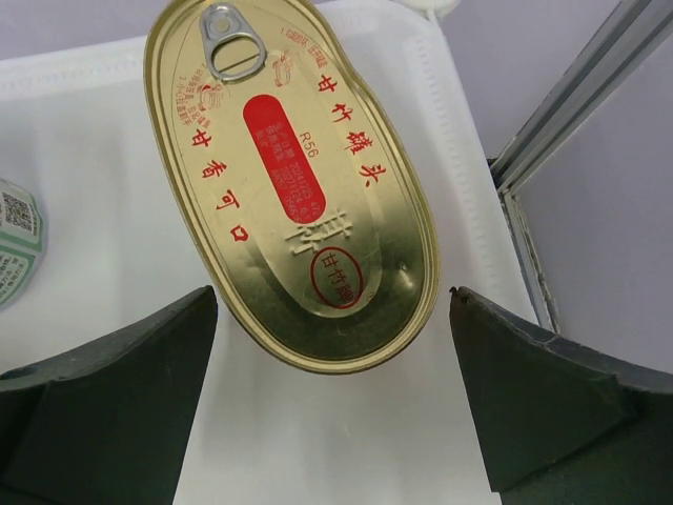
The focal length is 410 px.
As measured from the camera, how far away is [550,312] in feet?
1.662

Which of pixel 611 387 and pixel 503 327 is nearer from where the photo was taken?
pixel 611 387

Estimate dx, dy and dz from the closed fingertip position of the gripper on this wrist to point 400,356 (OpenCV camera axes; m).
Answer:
(0.026, 0.022, 0.006)

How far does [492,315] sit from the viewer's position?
0.115 m

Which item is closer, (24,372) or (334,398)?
(24,372)

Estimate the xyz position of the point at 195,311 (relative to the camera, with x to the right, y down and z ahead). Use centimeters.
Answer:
(-4.4, 1.8, 12.8)

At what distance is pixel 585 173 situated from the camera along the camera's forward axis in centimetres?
40.0

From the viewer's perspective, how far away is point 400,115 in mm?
180

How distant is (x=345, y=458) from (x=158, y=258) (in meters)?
0.107

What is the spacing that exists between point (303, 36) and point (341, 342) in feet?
0.357

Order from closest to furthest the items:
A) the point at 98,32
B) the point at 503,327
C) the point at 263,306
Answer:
the point at 503,327, the point at 263,306, the point at 98,32

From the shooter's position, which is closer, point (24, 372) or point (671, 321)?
point (24, 372)

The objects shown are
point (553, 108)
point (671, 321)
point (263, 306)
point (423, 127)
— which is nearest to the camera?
point (263, 306)

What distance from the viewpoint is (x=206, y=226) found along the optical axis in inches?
5.24

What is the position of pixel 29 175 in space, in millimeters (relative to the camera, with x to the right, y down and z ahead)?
(-135, -35, 179)

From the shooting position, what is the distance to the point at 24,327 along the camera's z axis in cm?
16.4

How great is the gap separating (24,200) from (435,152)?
6.77 inches

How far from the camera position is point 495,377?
0.355 feet

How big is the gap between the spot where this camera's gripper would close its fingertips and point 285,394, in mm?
40

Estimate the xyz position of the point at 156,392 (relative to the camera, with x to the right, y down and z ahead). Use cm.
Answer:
(-4.4, 3.4, 10.0)

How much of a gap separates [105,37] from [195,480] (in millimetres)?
214

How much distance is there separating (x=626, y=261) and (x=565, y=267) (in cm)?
10.0

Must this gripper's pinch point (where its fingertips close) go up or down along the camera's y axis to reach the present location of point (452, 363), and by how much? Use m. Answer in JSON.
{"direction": "down", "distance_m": 0.025}

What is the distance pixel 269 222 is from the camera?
0.436ft

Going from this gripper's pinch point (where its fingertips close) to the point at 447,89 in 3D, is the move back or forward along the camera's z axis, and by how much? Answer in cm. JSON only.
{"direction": "forward", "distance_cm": 3.2}

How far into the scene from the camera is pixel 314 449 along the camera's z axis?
5.81 inches

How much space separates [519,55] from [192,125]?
0.927ft
